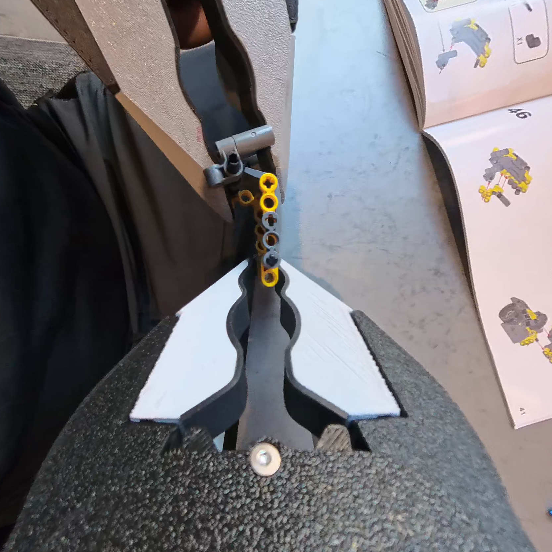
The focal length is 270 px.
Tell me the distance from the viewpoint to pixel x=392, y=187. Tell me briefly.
I'd say 0.163 m.
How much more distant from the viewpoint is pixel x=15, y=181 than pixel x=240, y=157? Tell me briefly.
Pixel x=15, y=181 is farther by 0.053 m.
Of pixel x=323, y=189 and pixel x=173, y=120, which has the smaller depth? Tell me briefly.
It's pixel x=173, y=120.
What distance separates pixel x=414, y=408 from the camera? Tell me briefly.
Somewhere near 0.065 m.
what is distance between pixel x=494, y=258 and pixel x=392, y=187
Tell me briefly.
0.070 m or so.
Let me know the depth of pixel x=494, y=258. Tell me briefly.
Looks like 0.156 m.
